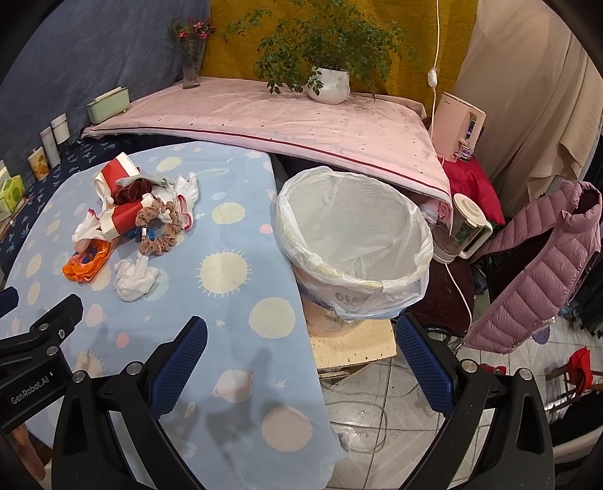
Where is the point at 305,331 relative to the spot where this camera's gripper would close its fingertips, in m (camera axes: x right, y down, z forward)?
(0.002, 0.048, 0.116)

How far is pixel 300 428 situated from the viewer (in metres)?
0.176

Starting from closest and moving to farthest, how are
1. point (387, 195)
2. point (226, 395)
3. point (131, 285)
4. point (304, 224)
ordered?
point (226, 395)
point (131, 285)
point (387, 195)
point (304, 224)

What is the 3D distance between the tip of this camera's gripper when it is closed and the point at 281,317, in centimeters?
12.4

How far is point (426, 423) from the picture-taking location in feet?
2.390

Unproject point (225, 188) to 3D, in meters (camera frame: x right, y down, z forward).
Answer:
(-0.135, -0.114, 0.383)

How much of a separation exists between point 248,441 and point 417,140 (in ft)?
2.611

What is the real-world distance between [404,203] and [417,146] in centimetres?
31.3

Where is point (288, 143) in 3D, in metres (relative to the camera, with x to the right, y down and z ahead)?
(-0.031, -0.235, 0.460)

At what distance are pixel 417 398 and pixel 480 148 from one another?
1.193 metres

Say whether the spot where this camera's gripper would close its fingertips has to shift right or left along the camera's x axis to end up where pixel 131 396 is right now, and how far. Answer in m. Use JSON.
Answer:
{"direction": "left", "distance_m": 0.055}

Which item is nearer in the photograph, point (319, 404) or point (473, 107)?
point (319, 404)

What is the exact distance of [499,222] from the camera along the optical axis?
640 mm

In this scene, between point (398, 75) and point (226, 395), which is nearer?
point (226, 395)

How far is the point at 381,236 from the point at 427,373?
410mm

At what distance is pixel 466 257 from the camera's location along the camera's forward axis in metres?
0.688

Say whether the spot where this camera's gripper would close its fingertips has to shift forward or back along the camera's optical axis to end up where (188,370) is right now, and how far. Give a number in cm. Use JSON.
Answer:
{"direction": "back", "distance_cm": 4.7}

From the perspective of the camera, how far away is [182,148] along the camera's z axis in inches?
18.83

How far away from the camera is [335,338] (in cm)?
47.9

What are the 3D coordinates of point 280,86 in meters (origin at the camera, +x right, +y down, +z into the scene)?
(-0.076, -0.559, 0.632)

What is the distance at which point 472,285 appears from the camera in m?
0.656

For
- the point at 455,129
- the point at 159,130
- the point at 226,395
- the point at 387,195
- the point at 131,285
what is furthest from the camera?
the point at 455,129

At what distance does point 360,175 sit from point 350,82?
715mm

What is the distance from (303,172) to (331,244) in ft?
0.678

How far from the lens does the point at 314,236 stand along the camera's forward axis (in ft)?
1.660

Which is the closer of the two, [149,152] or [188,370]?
[188,370]

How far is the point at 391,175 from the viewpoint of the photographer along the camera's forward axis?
0.433m
